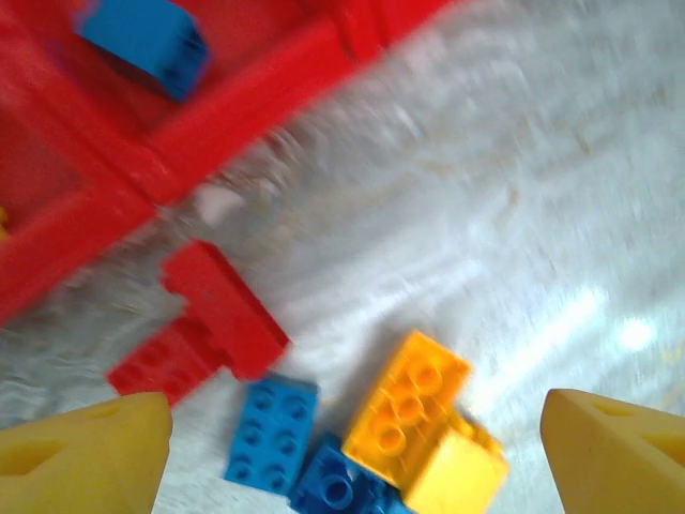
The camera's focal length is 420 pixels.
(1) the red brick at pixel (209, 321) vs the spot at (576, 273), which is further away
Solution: The spot at (576, 273).
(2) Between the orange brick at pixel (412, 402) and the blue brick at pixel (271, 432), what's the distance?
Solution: Around 6.5 cm.
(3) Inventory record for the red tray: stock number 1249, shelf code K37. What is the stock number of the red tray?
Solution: The red tray's stock number is 1249.
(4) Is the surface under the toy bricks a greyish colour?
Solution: Yes, it is.
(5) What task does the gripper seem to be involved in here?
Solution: Picking up or sorting toy bricks
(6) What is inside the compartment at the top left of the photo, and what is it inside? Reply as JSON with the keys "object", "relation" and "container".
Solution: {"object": "blue brick", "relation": "in", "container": "red tray"}
